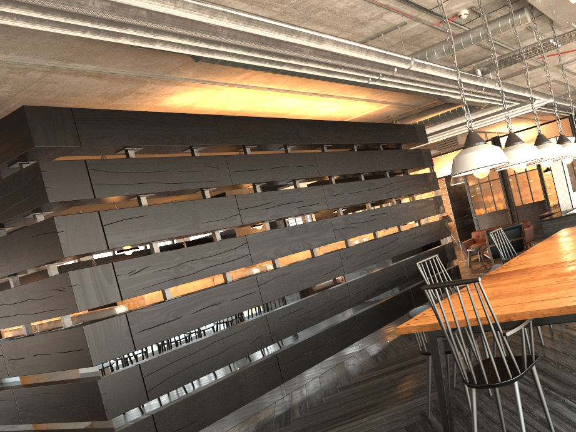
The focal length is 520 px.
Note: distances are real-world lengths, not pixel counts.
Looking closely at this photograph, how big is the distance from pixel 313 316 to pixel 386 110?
399 cm

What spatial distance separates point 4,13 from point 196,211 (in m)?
2.28

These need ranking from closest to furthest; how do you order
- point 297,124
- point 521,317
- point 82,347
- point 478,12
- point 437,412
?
1. point 521,317
2. point 437,412
3. point 82,347
4. point 478,12
5. point 297,124

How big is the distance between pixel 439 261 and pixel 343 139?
2.80 metres

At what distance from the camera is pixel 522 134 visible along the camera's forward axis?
37.1 feet

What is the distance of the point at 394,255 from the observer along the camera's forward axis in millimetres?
6834

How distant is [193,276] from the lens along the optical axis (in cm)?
482

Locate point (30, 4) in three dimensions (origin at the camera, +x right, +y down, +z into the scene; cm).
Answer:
(-107, -93, 277)

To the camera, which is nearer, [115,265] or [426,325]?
[426,325]

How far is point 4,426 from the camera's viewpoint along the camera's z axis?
535 centimetres

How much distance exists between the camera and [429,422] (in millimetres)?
3407

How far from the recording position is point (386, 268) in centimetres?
666

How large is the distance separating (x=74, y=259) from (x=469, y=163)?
3174mm

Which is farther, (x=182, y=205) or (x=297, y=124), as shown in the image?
(x=297, y=124)

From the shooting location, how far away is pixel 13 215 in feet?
15.0

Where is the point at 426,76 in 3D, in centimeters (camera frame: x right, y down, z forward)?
(135, -142, 515)

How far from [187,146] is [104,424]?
2.28 m

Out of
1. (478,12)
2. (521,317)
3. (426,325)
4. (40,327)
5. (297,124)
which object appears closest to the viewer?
(521,317)

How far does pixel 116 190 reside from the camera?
4547 mm

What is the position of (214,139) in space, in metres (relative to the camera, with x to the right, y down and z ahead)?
(-0.63, -0.71, 5.27)

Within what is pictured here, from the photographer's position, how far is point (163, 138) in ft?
16.1

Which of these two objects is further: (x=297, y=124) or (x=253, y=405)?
(x=297, y=124)

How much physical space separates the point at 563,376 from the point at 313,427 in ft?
6.33
